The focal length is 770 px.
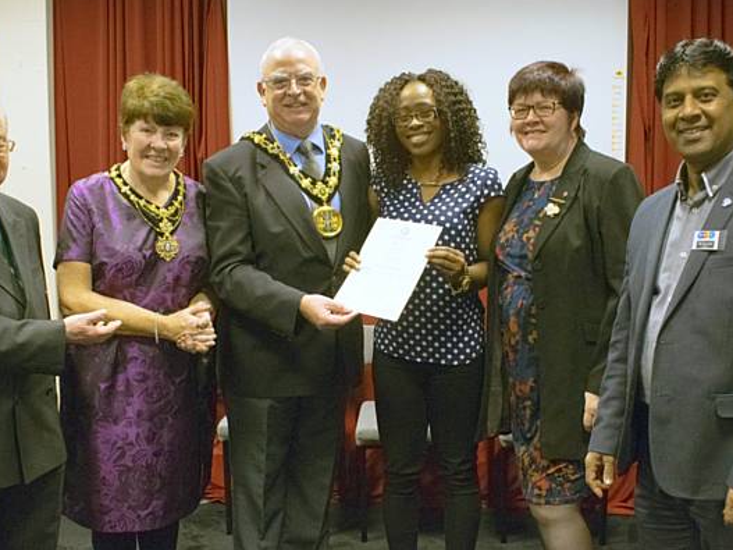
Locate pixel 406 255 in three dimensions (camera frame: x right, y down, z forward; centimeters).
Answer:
(11, -6, 219)

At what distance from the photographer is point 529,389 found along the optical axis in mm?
2230

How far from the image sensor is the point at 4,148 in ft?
6.32

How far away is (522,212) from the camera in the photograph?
2.27 metres

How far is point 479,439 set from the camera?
237 cm

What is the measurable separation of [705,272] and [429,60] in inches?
99.1

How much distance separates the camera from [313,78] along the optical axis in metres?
2.26

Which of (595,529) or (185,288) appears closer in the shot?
(185,288)

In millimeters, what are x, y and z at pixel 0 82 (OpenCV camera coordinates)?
(-1959, -1028, 4062)

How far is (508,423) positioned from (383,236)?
2.23 feet

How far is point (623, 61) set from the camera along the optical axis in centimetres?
370

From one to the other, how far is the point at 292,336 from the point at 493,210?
0.74 m

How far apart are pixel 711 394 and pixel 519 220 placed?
2.74 ft

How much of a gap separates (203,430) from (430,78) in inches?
50.9

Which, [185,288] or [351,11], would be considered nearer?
[185,288]

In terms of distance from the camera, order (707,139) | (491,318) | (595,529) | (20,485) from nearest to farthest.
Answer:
(707,139)
(20,485)
(491,318)
(595,529)

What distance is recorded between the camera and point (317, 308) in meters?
2.14

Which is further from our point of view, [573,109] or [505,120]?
[505,120]

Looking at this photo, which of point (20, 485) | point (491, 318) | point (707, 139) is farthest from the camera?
point (491, 318)

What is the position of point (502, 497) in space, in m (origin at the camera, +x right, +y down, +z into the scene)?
(0.62, 1.01, 3.52)

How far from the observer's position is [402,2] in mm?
3805

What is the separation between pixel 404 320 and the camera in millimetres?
2354

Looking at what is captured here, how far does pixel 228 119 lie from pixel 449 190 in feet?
6.30
